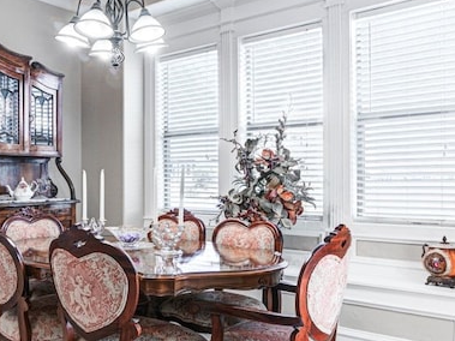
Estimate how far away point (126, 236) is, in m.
2.713
